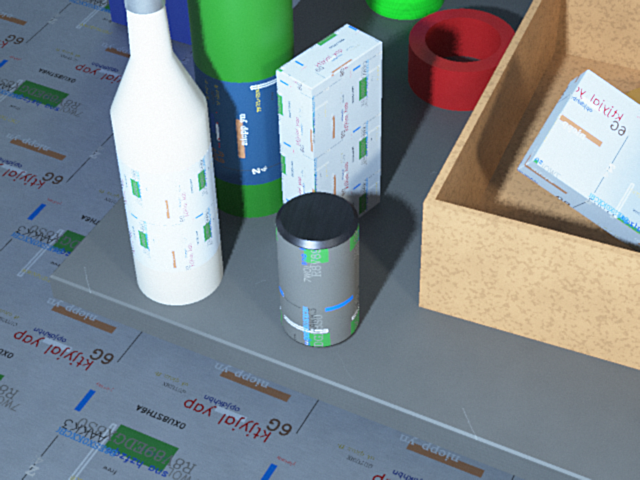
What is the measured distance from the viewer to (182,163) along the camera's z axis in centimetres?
108.8

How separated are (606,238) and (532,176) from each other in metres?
0.133

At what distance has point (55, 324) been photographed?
6.789 feet

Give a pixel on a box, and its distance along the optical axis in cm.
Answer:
(333,119), 115.7 cm

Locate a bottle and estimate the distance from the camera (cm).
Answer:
[166, 165], 108.3 cm

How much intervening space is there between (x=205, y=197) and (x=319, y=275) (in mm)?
119

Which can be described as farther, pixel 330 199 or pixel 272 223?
pixel 272 223

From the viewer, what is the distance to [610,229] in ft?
3.772

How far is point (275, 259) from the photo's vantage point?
123.0 centimetres

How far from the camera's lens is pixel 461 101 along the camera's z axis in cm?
136.8

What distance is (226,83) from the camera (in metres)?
1.166

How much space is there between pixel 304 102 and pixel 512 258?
21.1cm

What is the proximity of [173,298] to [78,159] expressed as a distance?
1.205 m

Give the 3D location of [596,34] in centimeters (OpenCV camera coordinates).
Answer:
(28.1, -20.9, 140.6)

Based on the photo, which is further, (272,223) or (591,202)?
(272,223)

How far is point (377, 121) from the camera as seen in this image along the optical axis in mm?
1211

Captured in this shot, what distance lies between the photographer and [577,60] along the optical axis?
4.685 feet

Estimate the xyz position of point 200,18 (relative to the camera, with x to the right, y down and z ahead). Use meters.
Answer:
(-0.098, -0.181, 1.133)

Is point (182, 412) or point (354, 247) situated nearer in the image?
point (354, 247)
